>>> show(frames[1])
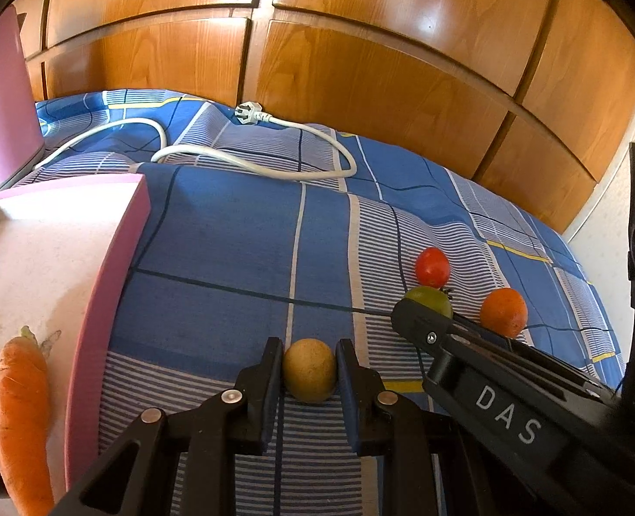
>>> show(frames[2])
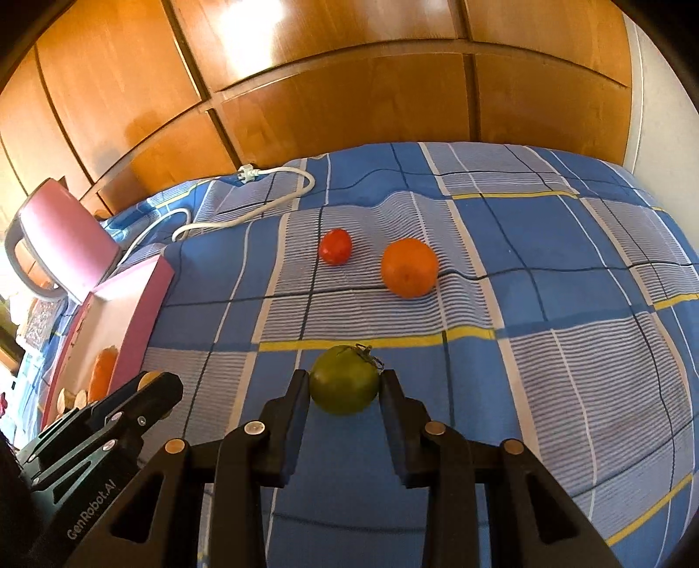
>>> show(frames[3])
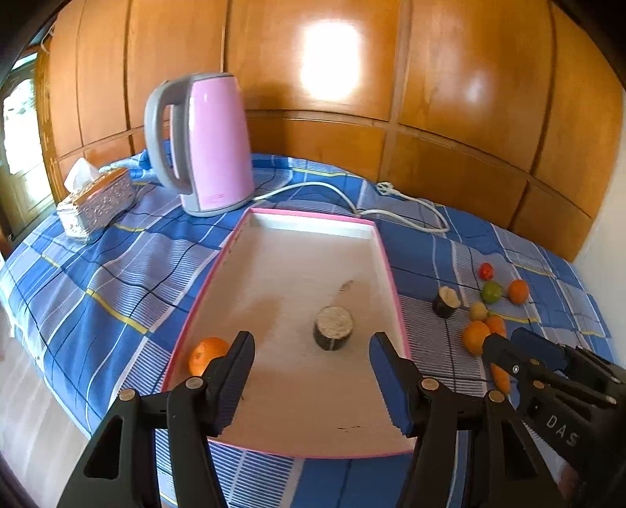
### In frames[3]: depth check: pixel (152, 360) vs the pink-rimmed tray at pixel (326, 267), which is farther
the pink-rimmed tray at pixel (326, 267)

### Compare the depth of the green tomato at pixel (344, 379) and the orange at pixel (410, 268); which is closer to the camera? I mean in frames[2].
the green tomato

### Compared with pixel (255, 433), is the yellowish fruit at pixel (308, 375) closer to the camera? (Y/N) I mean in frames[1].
N

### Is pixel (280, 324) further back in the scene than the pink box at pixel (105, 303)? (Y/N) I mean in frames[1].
Y

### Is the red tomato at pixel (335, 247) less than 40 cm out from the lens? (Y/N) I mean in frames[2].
Y

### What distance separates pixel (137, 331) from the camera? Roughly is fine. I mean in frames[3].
20 cm

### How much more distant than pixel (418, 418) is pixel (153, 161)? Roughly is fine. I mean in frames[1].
11 cm

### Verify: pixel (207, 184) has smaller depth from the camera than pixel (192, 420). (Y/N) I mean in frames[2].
N

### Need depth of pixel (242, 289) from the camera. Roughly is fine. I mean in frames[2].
23 cm

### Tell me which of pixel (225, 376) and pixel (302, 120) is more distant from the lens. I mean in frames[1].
pixel (302, 120)

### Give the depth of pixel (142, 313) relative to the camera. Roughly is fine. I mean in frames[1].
11 cm

